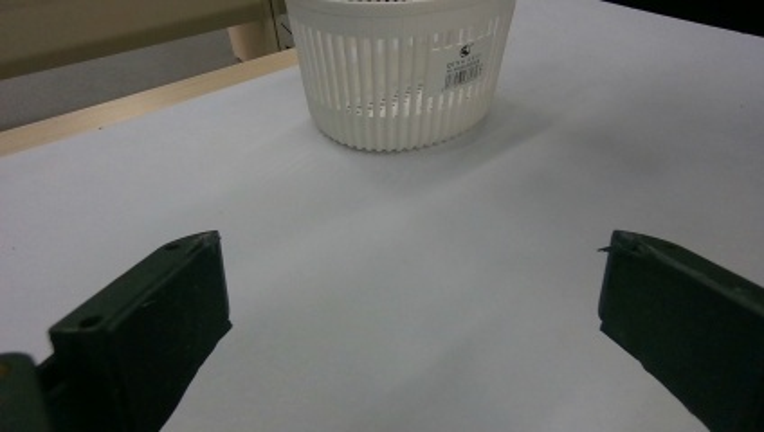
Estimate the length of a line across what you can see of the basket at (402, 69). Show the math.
Actual size ≈ 13.8 cm
Opposite edges: (301, 75), (498, 75)
Size in pixels = 498 - 301 = 197 px
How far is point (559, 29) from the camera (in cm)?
45.4
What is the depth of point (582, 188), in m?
0.259
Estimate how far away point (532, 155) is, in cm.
28.6
